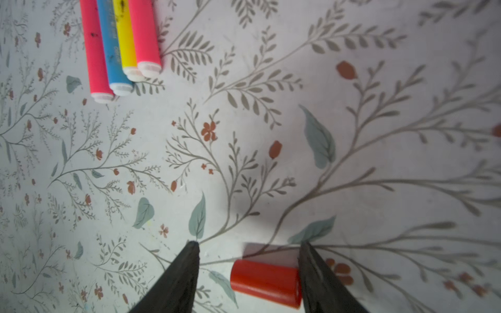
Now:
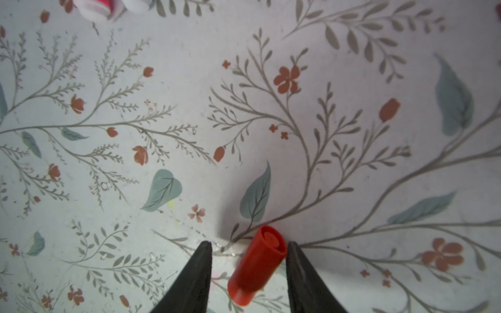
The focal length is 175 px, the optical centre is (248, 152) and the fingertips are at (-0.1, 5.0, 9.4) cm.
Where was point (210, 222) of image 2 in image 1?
[171, 238]
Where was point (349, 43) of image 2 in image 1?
[243, 103]
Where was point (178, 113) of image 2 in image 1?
[149, 157]
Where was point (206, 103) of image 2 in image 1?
[164, 150]
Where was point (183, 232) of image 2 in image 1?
[156, 245]
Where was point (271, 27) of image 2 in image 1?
[196, 96]
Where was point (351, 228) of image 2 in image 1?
[262, 246]
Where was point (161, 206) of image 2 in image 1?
[143, 224]
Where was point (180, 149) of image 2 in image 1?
[152, 183]
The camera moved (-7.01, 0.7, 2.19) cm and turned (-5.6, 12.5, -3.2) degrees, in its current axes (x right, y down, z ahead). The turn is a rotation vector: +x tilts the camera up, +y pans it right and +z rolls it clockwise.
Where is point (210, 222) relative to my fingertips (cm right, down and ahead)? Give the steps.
Same point in image 1: (171, 238)
Lens distortion: small
Without the rotation = (171, 238) rotated by (5.6, -12.5, 3.2) degrees = (120, 222)
Disparity in x = 120 − 210 = -90 px
Pixels from centre = 120 − 248 = -128 px
Depth = (focal length × move right − pixels from centre × move ahead) ÷ disparity = (175 × (-7.01) − (-128) × 2.19) ÷ (-90) = (-1226.75 − (-280.32)) ÷ (-90) = -946.43 ÷ (-90) = 10.5 cm
Right of the camera ≈ -2.3 cm
Down from the camera ≈ 4.0 cm
From the fingertips = (right, down, depth) − fingertips = (-2.3, 4.0, 10.5) − (-0.1, 5.0, 9.4) = (-2.2, -1.0, 1.1) cm
Is that point where the fingertips would close? no
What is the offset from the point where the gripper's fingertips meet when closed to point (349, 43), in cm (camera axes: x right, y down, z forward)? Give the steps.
Same point in image 1: (243, 103)
Lens distortion: small
Without the rotation = (243, 103) rotated by (5.6, -12.5, 3.2) degrees = (207, 81)
Disparity in x = 207 − 349 = -142 px
Pixels from centre = 207 − 248 = -41 px
Depth = (focal length × move right − pixels from centre × move ahead) ÷ disparity = (175 × (-7.01) − (-41) × 2.19) ÷ (-142) = (-1226.75 − (-89.79)) ÷ (-142) = -1136.96 ÷ (-142) = 8.0 cm
Right of the camera ≈ 4.6 cm
Down from the camera ≈ -4.7 cm
From the fingertips = (right, down, depth) − fingertips = (4.6, -4.7, 8.0) − (-0.1, 5.0, 9.4) = (4.7, -9.7, -1.4) cm
Is that point where the fingertips would close? no
